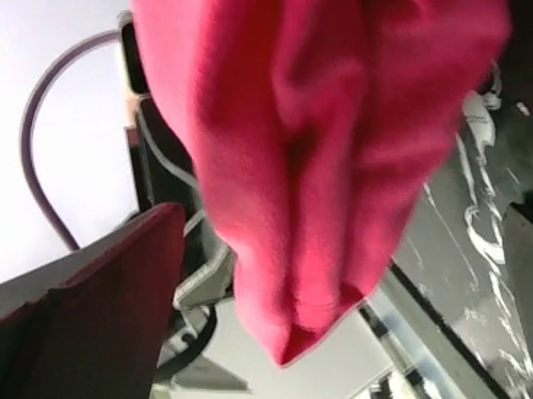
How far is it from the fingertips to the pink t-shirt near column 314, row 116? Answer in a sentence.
From the end effector fingertips to the pink t-shirt near column 314, row 116 it is 5.6 cm.

